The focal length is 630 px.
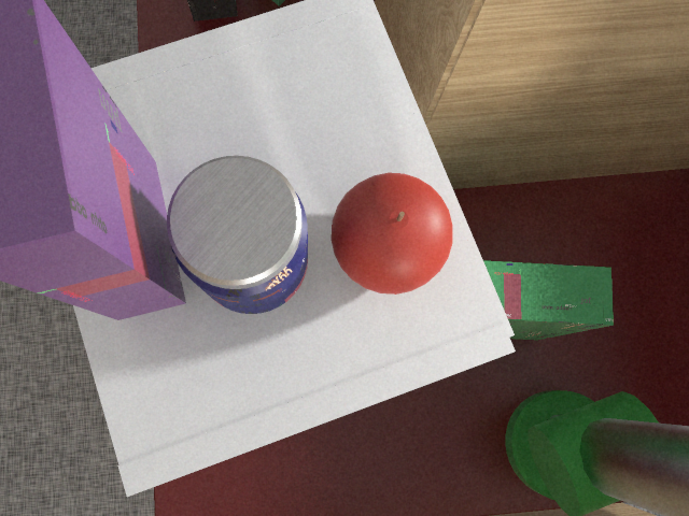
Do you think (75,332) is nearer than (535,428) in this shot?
No

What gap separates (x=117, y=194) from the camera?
26.1 centimetres

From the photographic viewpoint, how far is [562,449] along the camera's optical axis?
2.176ft

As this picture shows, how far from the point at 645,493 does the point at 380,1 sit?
65.0 centimetres

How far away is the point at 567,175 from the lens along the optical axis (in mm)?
882

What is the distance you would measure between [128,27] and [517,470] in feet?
5.48

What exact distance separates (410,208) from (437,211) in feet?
0.05

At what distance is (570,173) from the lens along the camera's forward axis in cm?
87.3

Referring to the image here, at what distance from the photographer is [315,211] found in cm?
38.4

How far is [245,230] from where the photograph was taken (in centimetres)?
27.9

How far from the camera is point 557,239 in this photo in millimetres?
879

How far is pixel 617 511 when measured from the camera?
128.2cm

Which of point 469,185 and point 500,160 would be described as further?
point 469,185

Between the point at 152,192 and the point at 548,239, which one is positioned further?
the point at 548,239

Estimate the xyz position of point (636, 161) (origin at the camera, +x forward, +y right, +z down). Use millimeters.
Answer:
(852, 389, -129)

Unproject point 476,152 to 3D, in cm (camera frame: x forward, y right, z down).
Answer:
(74.4, 15.5, -12.5)

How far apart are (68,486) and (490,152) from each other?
4.641 feet
